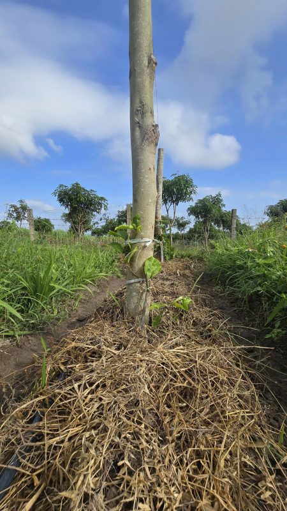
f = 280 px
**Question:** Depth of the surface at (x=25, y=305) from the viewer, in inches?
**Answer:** ~91.4 in.

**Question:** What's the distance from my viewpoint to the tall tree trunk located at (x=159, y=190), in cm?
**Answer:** ~478.4 cm.

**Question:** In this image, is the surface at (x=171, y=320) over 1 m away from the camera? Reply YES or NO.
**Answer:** YES.

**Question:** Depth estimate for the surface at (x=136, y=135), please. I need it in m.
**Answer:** ~1.750 m.

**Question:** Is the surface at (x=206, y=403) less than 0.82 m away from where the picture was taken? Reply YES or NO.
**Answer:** NO.

